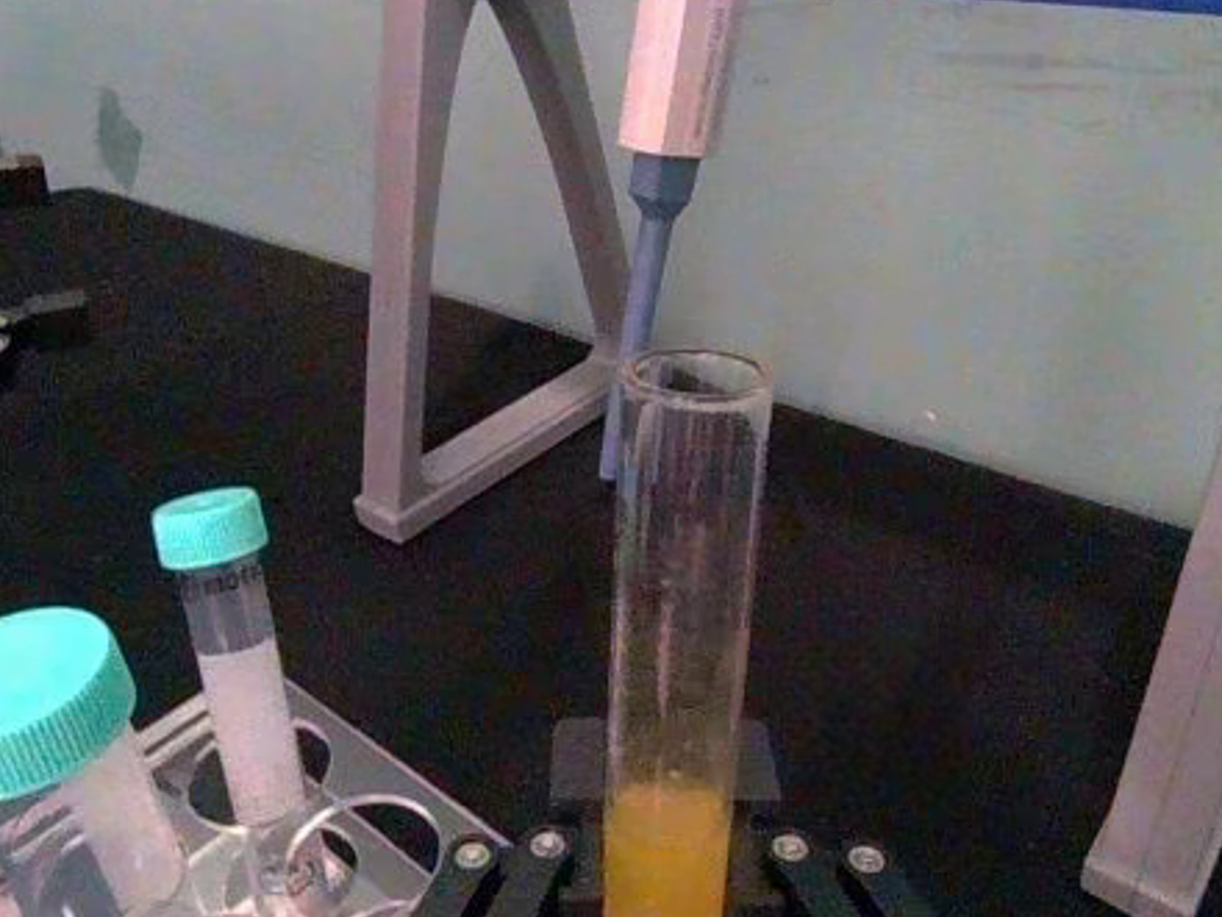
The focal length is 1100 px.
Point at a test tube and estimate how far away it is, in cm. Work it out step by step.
Pixel: (676, 559)
Opposite edges: (613, 658), (746, 665)
Apparent size = √((746 - 613)² + (665 - 658)²) = 133 px
Real size ≈ 1.5 cm
Distance = focal length × real size / apparent size = 1100 × 1.5 / 133 = 12.4 cm
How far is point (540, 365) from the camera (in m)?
0.54
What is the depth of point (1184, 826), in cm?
25.5
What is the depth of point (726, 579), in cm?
12.0
